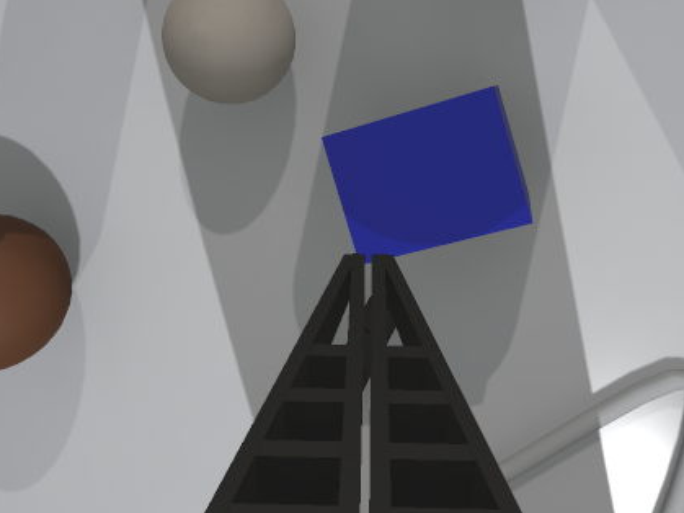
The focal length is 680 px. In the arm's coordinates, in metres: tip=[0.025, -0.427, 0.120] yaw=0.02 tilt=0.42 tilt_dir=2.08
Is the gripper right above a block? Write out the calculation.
Block: at (430, 175)
Where the gripper would land: (429, 189)
Gap right in the image: about 0.000 m
Gap up in the image: about 0.004 m
Image right, in the arm's axes = (cos(yaw), sin(yaw)) = (cos(0.02), sin(0.02)) = (1.000, 0.020)
Image up, in the arm's axes = (-sin(yaw), cos(yaw)) = (-0.020, 1.000)
Move = gap right * image right + gap up * image up = 0.000 * (1.000, 0.020) + 0.004 * (-0.020, 1.000) = (0.000, 0.004) m
Goal = tip + move = (0.025, -0.427) + (0.000, 0.004) = (0.025, -0.423) m
Length of the move = sqrt(0.000^2 + 0.004^2) = 0.004 m
Lined up (within 0.02 m)? 0.004 < 0.02, so yes
